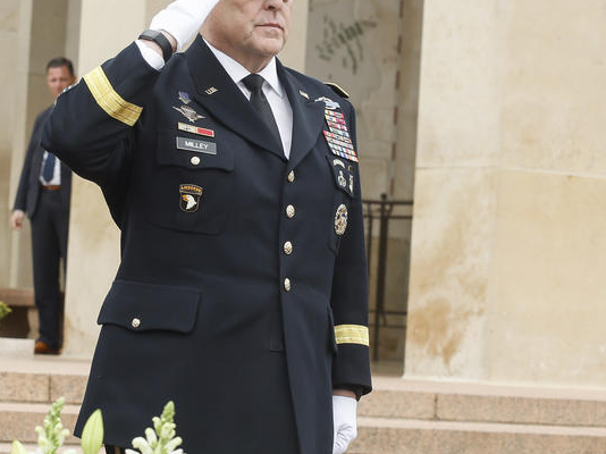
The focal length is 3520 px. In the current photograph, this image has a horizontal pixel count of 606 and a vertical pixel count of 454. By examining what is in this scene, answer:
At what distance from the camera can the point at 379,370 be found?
23.9 metres

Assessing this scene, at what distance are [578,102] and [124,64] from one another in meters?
13.5

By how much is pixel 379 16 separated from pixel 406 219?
2.63m

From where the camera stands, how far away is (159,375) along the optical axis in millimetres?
7418

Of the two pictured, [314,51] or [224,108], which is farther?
[314,51]

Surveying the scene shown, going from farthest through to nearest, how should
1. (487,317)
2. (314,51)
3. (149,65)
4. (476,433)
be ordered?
1. (314,51)
2. (487,317)
3. (476,433)
4. (149,65)

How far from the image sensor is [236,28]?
753cm

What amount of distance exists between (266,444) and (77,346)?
1509cm

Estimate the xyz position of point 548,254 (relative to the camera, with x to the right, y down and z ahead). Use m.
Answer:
(1.41, 0.16, 20.25)

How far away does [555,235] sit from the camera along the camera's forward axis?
20.3 m

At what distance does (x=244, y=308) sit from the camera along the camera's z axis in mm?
7491

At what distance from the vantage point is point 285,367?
7.54 m

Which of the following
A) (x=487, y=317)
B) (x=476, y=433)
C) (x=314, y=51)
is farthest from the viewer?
(x=314, y=51)

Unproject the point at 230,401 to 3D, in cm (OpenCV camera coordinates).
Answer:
(-15, 37, 742)

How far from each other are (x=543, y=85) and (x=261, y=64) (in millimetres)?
12706

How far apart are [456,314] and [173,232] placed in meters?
12.9

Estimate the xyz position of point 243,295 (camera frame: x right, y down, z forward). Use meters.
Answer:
(-0.13, 0.15, 7.50)

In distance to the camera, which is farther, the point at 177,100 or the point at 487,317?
the point at 487,317

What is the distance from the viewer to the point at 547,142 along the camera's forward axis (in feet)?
66.7

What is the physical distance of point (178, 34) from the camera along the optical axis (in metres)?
7.13

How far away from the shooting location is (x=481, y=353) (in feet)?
65.7

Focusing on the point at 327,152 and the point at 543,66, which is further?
the point at 543,66

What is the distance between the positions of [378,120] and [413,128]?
36cm
